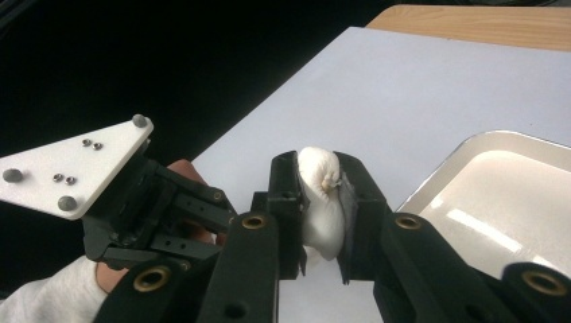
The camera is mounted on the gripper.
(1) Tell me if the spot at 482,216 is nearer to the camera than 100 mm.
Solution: no
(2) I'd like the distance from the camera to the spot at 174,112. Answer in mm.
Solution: 853 mm
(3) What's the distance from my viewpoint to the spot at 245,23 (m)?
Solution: 0.807 m
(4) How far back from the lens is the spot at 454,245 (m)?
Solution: 0.222 m
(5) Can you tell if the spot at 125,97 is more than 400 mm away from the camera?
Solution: yes
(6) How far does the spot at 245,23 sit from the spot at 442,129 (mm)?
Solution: 675 mm
